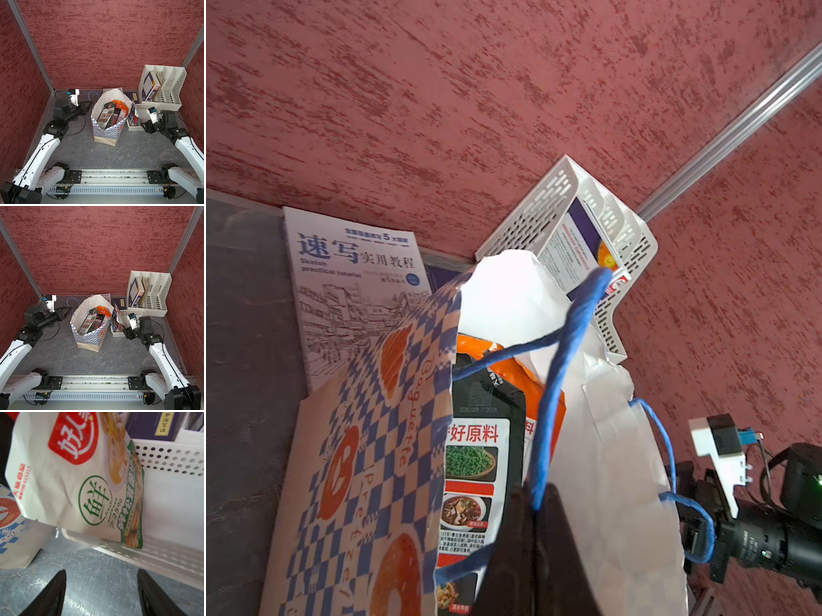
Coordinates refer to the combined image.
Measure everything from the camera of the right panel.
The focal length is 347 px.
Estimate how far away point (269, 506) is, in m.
0.31
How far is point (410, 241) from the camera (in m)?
0.59
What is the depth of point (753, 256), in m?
0.72
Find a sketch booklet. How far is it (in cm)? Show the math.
Position in the image: (354, 288)
Endpoints: (295, 298), (428, 280)
Apparent size = sqrt((428 - 295)**2 + (298 - 280)**2) = 134 px
Real size ~ 19.3 cm
Depth = focal length * real size / apparent size = 347 * 19.3 / 134 = 50.0 cm
